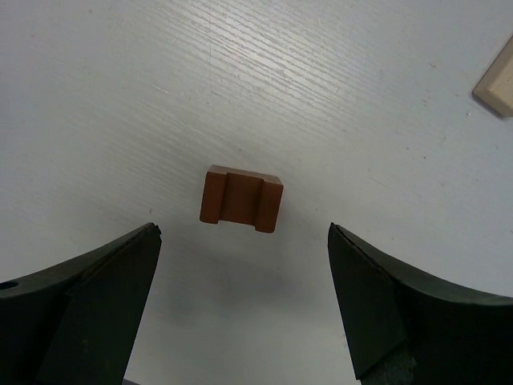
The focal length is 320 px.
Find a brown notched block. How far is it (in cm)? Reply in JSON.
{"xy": [237, 196], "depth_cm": 18.5}
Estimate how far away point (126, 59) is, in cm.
18.6
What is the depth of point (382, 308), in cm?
8.7
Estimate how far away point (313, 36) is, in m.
0.188
